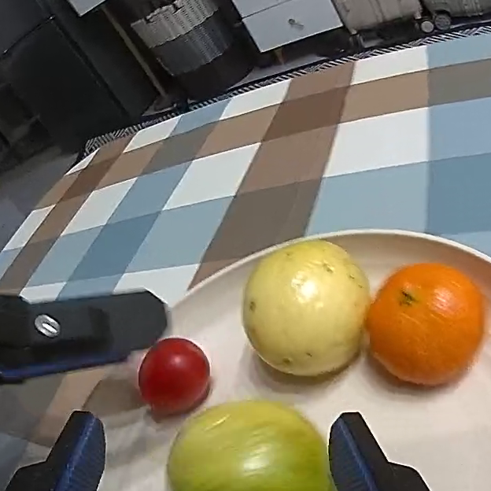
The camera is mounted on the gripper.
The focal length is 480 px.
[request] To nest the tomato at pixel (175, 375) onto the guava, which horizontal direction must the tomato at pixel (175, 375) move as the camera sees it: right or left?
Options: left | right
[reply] right
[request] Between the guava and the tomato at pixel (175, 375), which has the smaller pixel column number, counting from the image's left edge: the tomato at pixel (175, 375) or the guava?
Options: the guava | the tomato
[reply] the tomato
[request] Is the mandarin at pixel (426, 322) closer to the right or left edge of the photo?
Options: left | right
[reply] right
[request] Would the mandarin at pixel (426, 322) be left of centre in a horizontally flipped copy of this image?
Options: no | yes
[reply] yes
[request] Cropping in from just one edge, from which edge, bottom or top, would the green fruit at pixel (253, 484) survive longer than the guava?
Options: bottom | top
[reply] top
